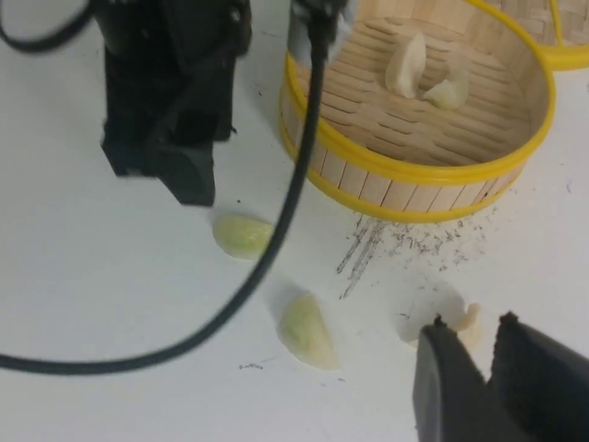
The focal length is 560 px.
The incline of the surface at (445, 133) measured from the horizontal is 2°.
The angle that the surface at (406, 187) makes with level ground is 89°.
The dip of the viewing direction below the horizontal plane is 57°.
